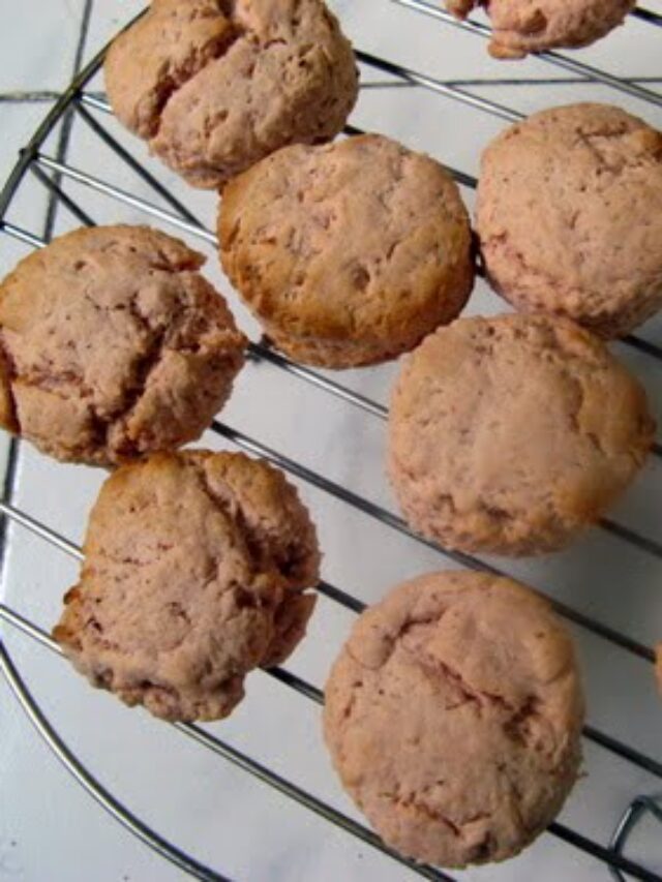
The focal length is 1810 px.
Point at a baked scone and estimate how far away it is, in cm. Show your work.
Position in the image: (456, 717)
Edges: (456, 572), (456, 865)
Size in pixels = 865 − 572 = 293 px
Physical size ≈ 6.4 cm
Depth = focal length × physical size / size in pixels = 1810 × 6.4 / 293 = 39.5 cm
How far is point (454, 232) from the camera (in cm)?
42.9
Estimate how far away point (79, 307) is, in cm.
43.0
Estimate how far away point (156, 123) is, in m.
0.455
